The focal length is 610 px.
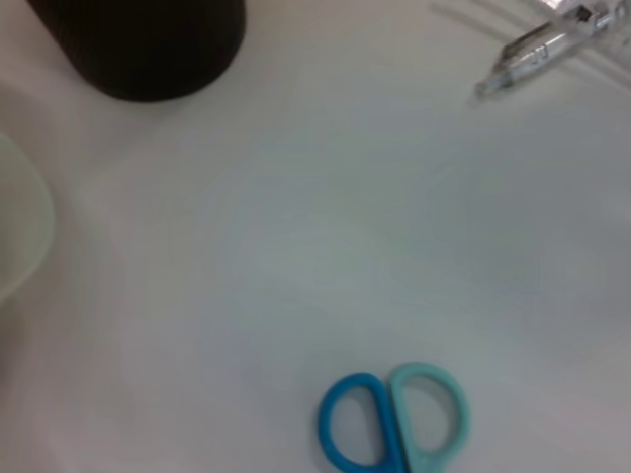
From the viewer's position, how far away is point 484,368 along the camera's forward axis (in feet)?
0.745

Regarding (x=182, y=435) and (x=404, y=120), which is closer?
(x=182, y=435)

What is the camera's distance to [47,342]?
0.231m

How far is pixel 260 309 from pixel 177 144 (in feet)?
0.253

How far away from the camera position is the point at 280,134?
0.254m

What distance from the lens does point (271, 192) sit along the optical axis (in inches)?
9.70

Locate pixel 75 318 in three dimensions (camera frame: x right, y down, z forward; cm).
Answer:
(-9.1, 3.1, 23.3)

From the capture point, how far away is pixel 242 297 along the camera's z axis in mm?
235

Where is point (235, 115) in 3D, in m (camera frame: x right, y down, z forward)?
(-0.033, -0.050, 0.256)

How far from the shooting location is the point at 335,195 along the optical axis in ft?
0.806

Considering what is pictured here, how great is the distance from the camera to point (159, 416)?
223 mm

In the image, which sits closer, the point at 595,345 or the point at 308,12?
the point at 595,345

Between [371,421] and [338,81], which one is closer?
[371,421]

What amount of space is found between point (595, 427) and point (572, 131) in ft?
0.376

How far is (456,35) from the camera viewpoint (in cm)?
26.5

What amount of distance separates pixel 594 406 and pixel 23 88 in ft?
0.840

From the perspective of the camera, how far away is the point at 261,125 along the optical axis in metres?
0.255

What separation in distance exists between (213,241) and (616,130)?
16.8 cm

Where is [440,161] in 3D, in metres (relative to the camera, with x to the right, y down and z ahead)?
(0.050, -0.030, 0.250)

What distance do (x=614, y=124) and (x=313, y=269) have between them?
13.5 centimetres

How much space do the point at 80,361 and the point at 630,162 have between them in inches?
8.90
